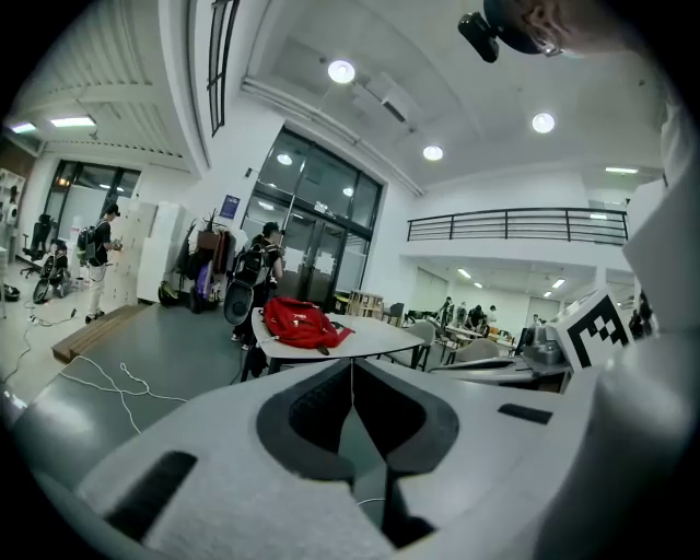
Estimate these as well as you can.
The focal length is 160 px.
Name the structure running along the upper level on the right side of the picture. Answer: A black metal railing
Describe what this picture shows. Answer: A wide-angle view from a gripper shows a bright, high-ceilinged workspace with tables, chairs, cables on the floor and several people in the background.
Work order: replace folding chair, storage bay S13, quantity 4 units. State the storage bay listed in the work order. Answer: The storage bay listed is S13.
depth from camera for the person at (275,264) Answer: 5.5 feet
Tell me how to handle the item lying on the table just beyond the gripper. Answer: Grip the red fabric item firmly by a bunched fold and lift it slowly so it doesn't drag or snag.
